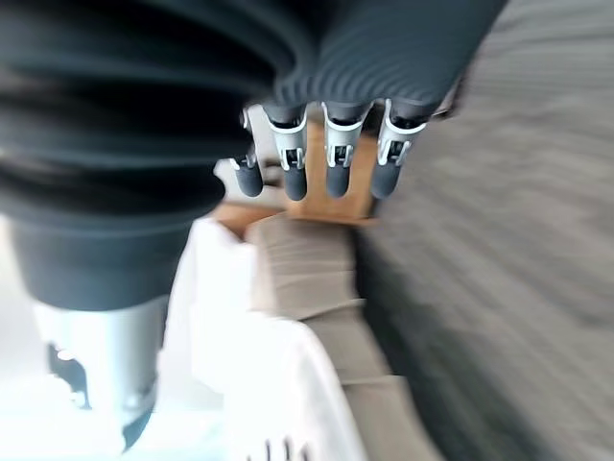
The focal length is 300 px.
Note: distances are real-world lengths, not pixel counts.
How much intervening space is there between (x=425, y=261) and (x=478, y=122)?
480mm

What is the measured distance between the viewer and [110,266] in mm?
90

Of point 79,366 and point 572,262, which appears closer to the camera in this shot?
point 79,366

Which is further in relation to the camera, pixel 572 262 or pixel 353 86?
pixel 572 262

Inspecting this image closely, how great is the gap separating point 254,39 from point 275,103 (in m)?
0.03

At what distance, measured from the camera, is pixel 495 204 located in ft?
2.83

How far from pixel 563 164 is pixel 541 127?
0.12 meters

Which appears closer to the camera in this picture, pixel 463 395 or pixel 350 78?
pixel 350 78

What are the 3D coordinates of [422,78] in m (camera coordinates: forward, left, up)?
(0.093, -0.040, 0.051)

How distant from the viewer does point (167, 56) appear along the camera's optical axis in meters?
0.06

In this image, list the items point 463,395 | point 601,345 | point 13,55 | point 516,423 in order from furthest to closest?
point 463,395 → point 516,423 → point 601,345 → point 13,55

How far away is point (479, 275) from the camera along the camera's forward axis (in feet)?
2.94

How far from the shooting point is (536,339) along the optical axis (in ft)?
2.40

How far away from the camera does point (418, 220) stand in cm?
115.6

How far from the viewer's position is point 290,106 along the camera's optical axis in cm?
9.7

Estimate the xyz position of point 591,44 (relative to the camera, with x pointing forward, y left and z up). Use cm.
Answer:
(64.7, -66.1, 44.4)

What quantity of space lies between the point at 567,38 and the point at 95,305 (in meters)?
1.06

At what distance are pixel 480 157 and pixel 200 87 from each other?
1060 mm

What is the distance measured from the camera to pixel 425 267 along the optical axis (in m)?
1.11

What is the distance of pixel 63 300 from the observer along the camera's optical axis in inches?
3.66

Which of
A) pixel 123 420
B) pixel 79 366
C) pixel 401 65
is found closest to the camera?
pixel 401 65

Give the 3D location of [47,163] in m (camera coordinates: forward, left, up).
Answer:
(0.070, 0.057, 0.019)

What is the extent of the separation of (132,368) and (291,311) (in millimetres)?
812
